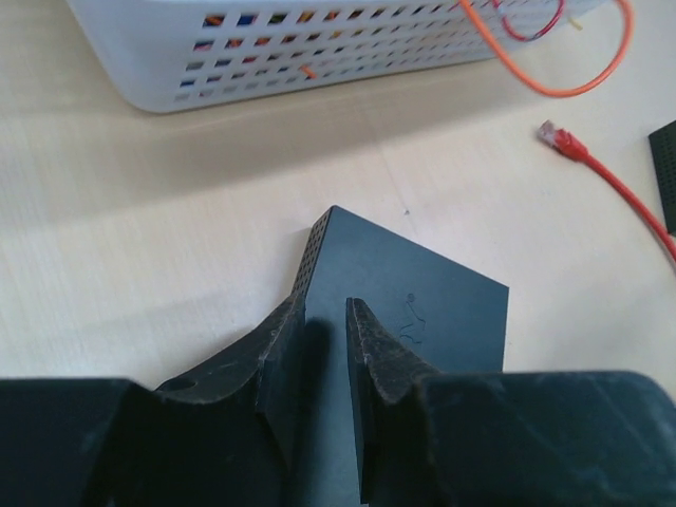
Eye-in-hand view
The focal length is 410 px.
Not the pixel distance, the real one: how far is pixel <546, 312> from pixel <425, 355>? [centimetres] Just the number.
11.5
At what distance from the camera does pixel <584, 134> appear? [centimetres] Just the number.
32.2
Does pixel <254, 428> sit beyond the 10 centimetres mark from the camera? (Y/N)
N
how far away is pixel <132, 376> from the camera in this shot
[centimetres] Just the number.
14.7
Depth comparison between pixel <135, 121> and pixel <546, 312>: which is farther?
pixel <546, 312>
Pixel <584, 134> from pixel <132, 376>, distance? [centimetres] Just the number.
34.8
